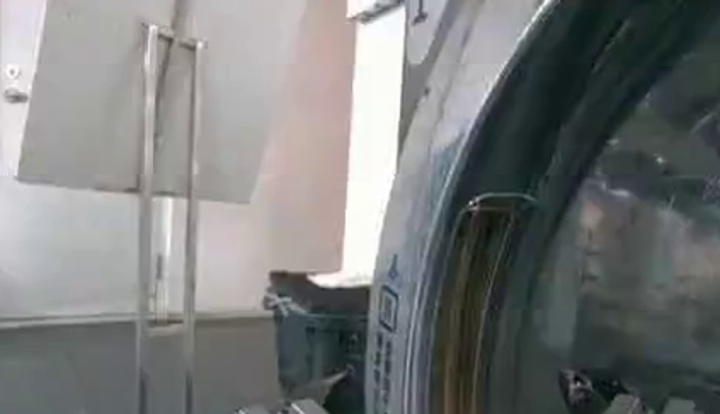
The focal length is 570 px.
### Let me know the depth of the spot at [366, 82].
204.4cm

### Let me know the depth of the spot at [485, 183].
25.2cm

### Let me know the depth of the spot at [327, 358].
157.2cm

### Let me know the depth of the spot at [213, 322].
329.3cm

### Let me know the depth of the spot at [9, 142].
292.0cm

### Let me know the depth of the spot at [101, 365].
232.1cm

